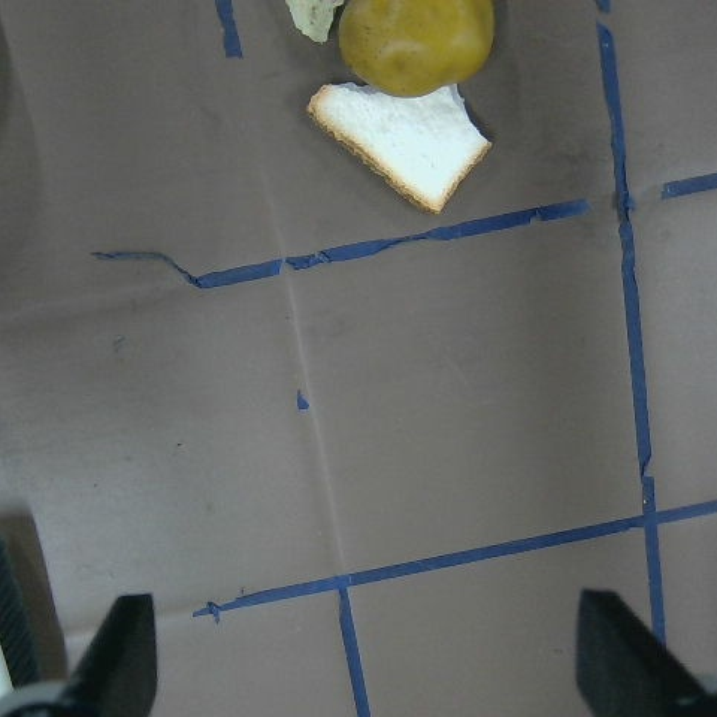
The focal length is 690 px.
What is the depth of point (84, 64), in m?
0.44
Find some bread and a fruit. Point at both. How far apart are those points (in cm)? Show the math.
Bread: at (423, 142), depth ≈ 44.3 cm
Fruit: at (410, 48), depth ≈ 39.4 cm
Gap in the image plane ≈ 4.1 cm
Depth gap = 44.3 − 39.4 = 4.9 cm
Distance = √(gap in the image plane² + depth gap²) = √(4.1² + 4.9²) = 6.4 cm
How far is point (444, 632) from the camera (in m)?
0.54
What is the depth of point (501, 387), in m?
0.49
